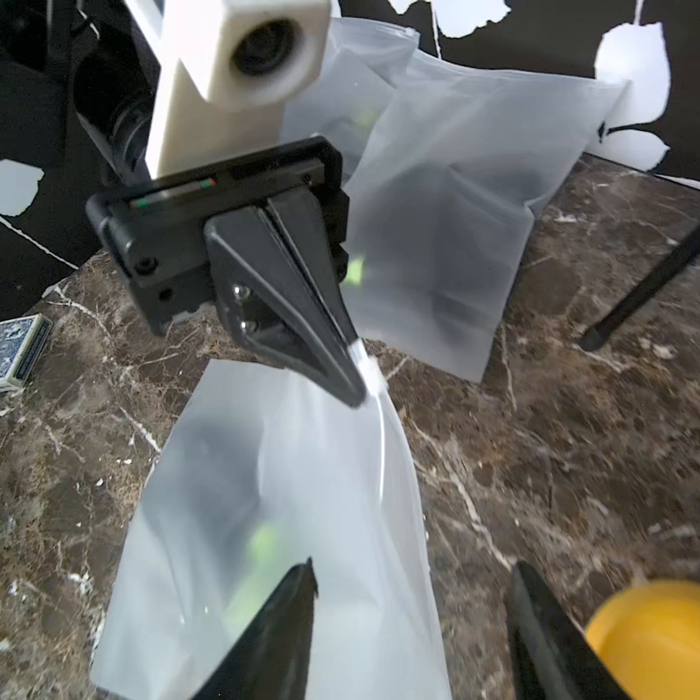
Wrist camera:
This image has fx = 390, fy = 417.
Distance from the jaw tips to the yellow bin at [695, 662] along the approach axis?
Answer:
6.4 centimeters
Move the end effector until it points at the yellow bin at [695, 662] — how far in each direction, sideways and vertical?
Answer:
16.2 centimeters to the right and 15.1 centimeters down
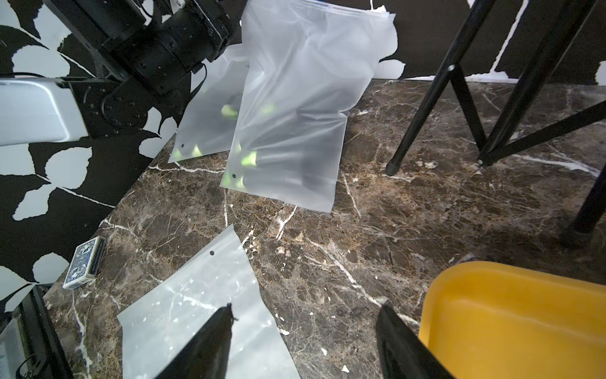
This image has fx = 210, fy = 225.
Distance from the jaw tips to the yellow tray at [510, 321] along the approach axis?
Answer:
7.6 centimeters
Move the end effector until it points at the yellow tray at [510, 321] — how far in each direction, sideways and vertical?
Answer:
21.0 centimeters to the right and 11.3 centimeters down
